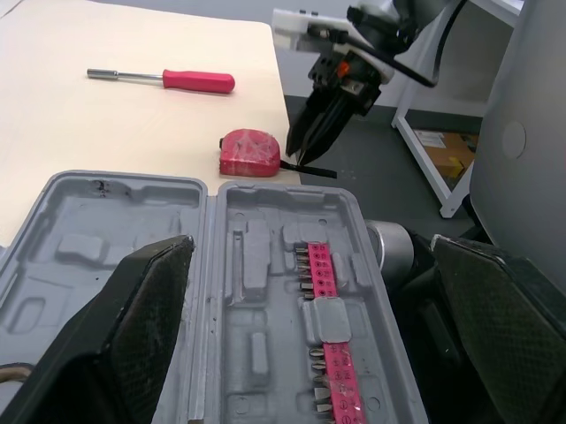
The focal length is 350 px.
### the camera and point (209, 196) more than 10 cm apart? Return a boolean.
true

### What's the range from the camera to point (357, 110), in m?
0.309 m

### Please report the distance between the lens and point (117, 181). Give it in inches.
10.8 in

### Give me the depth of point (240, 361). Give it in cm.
20.2 cm

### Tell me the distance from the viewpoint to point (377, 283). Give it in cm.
24.6 cm

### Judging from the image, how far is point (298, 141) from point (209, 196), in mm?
114 mm

